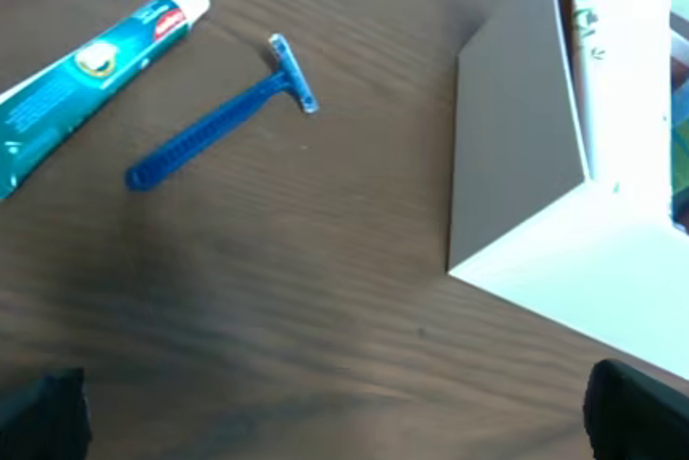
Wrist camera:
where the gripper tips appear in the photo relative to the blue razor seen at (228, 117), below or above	below
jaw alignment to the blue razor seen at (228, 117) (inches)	1.8 to the left; 0.1 up
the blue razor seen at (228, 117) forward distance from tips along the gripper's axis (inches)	6.6
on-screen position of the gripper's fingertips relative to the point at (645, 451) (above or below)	above
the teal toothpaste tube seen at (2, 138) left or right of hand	left
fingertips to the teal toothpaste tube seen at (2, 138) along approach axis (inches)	4.4
